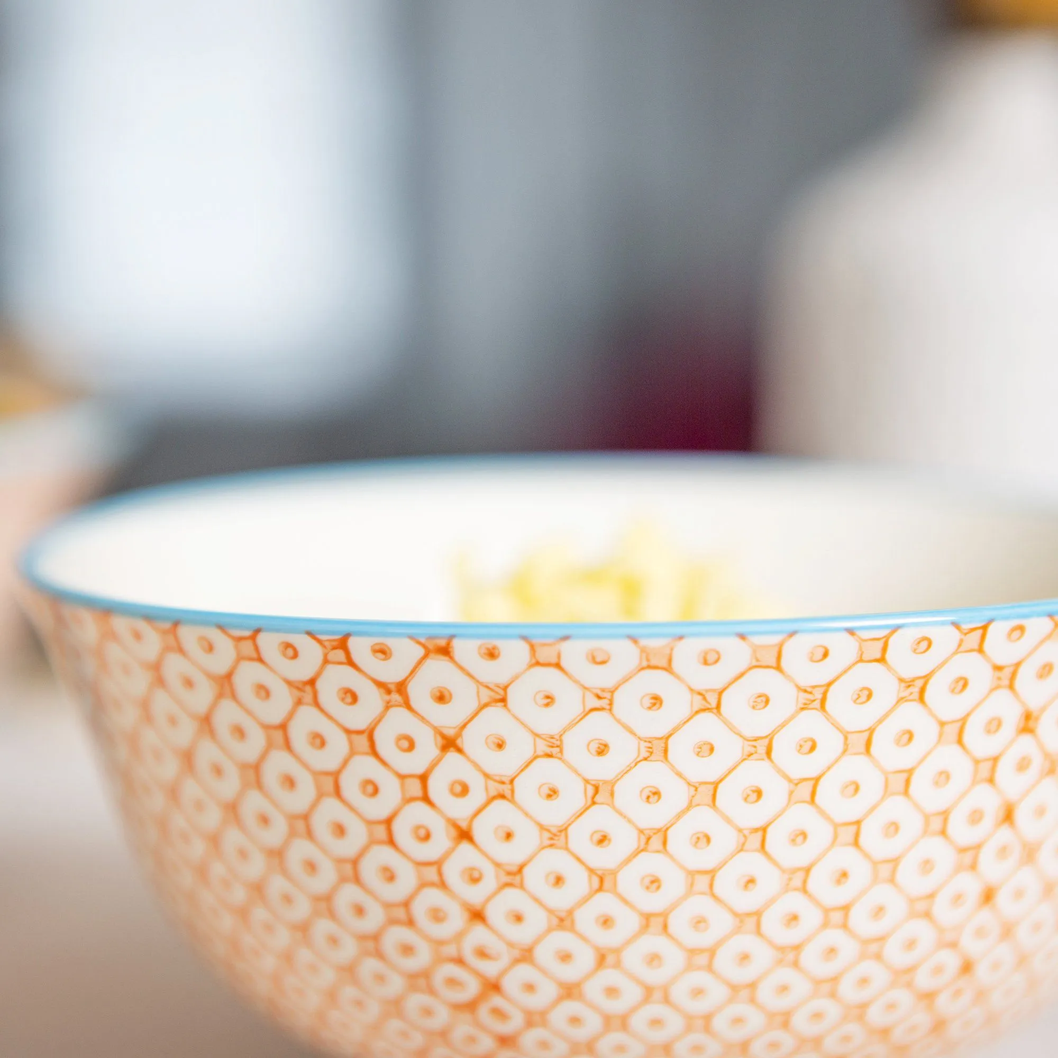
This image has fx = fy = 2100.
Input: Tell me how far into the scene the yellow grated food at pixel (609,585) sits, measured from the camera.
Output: Approximately 31.3cm.
